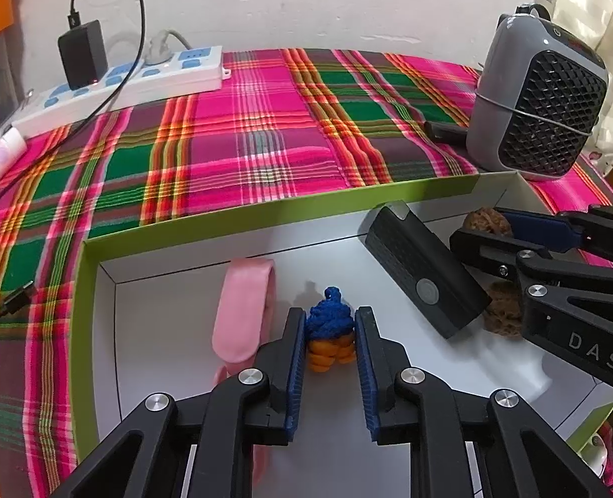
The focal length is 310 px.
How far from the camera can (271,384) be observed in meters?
0.08

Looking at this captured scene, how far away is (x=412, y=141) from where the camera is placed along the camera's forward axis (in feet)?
0.73

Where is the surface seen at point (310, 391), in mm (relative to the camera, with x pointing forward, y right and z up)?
(114, 1, -57)

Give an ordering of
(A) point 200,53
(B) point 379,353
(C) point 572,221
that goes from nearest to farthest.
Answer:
(B) point 379,353 → (C) point 572,221 → (A) point 200,53

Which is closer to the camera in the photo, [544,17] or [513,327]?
[513,327]

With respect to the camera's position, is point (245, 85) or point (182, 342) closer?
point (182, 342)

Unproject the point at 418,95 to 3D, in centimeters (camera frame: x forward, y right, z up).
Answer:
(28.4, 11.8, 16.4)

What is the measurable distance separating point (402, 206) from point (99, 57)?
327 mm

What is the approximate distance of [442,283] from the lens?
0.393ft

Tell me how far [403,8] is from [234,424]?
1.750 ft

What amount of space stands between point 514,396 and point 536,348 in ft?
0.31

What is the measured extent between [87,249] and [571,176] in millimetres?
406

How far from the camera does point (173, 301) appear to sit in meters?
0.13

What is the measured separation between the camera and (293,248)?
15.3cm

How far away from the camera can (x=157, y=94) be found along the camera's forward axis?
24.2 centimetres

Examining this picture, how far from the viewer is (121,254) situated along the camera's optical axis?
0.393ft

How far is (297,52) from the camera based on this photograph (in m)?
0.33

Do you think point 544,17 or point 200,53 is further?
point 200,53

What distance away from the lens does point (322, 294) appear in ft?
0.46

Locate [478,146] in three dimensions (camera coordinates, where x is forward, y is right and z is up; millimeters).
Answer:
(193, 126, 76)

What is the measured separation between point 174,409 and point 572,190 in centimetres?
34.6

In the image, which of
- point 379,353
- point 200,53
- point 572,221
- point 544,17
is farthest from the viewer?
point 200,53

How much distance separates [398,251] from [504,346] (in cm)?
7.6
